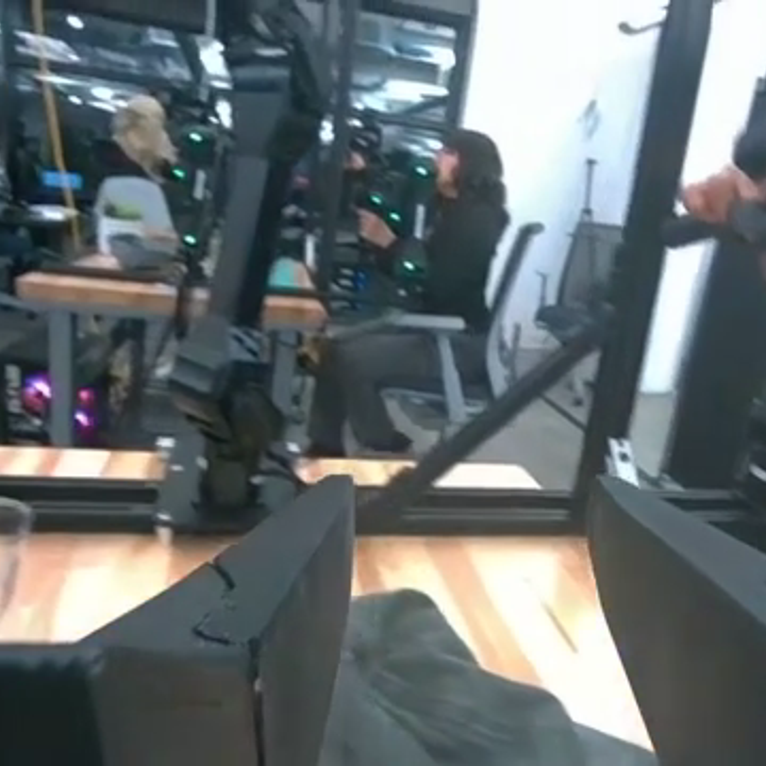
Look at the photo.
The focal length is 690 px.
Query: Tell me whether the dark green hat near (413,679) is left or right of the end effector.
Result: The answer is left.
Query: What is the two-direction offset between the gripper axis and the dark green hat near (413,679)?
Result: It's 1.1 centimetres to the left and 21.0 centimetres down.
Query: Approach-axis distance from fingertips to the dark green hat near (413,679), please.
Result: Looks like 18.9 centimetres.
